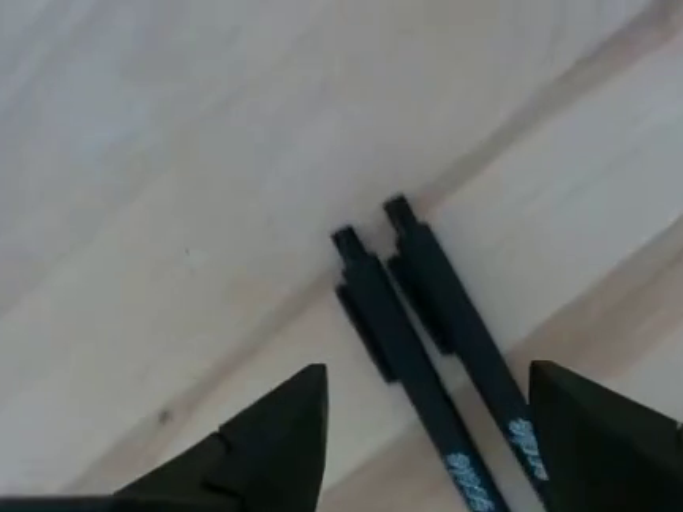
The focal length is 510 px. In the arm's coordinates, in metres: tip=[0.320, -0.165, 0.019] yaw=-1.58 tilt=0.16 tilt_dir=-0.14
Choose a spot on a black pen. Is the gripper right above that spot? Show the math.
Black pen: pixel (421, 267)
Going straight down, the gripper lands at: (414, 345)
Error right in the picture ≈ 0.002 m
Error up in the picture ≈ 0.020 m
Picture right, in the arm's axes = (cos(yaw), sin(yaw)) = (cos(-1.58), sin(-1.58)) = (-0.009, -1.000)
Picture up, in the arm's axes = (-sin(yaw), cos(yaw)) = (1.000, -0.009)
Move = error right × picture right + error up × picture up = 0.002 × (-0.009, -1.000) + 0.020 × (1.000, -0.009) = (0.020, -0.002) m
Goal = tip + move = (0.320, -0.165) + (0.020, -0.002) = (0.340, -0.167) m
Distance to move = √(0.020² + (-0.002)²) = 0.02010 m
Lined up (within 0.02 m)? 0.02010 ≥ 0.02, so no
